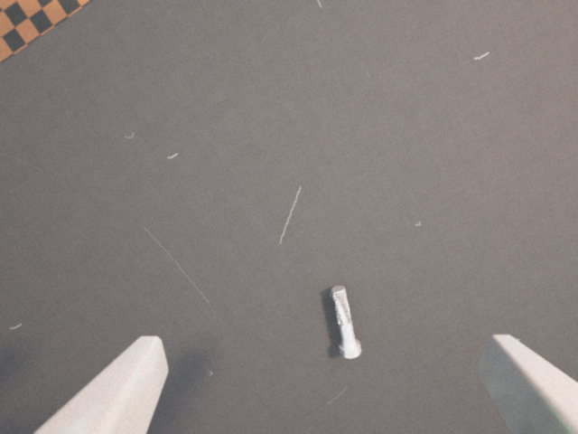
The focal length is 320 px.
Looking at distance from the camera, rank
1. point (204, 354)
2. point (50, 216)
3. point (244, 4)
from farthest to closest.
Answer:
point (204, 354) > point (50, 216) > point (244, 4)

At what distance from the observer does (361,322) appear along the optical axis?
0.242m

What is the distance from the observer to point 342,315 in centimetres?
22.6

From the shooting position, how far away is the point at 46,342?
0.240m

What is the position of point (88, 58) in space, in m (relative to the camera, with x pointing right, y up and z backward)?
(-0.122, 0.097, -0.195)

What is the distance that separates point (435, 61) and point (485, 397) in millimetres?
260

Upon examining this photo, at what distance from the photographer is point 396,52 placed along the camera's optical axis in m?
0.198

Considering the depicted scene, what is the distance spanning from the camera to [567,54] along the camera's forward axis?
0.659ft

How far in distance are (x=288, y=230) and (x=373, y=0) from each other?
0.494ft

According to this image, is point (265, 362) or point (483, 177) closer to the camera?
point (483, 177)

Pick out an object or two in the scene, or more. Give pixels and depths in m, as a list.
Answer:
- bolt (345, 325): 0.229 m

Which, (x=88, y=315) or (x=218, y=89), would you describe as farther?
(x=88, y=315)

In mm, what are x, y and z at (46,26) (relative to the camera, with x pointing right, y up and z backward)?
(-556, 436, -736)

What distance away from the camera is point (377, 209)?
0.727ft

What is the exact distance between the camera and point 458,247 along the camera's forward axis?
0.229 m

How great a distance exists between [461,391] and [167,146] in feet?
0.954

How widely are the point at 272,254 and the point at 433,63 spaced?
0.161 meters

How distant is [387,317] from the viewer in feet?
0.792
